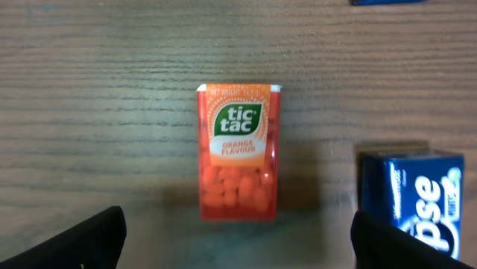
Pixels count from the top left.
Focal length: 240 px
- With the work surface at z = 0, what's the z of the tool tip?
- ~2.8 centimetres.
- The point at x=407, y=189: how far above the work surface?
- ~2.6 centimetres.
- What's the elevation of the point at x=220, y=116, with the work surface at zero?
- ~1.7 centimetres.
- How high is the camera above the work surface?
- ~12.1 centimetres.
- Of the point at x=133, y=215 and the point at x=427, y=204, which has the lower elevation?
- The point at x=133, y=215.
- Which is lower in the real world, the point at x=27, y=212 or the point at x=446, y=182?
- The point at x=27, y=212.
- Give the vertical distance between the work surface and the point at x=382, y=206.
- ~2.2 centimetres.
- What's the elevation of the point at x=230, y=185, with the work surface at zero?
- ~1.6 centimetres.
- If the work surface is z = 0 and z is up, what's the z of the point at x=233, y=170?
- ~1.7 centimetres.
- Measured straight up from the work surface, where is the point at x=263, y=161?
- ~1.7 centimetres.
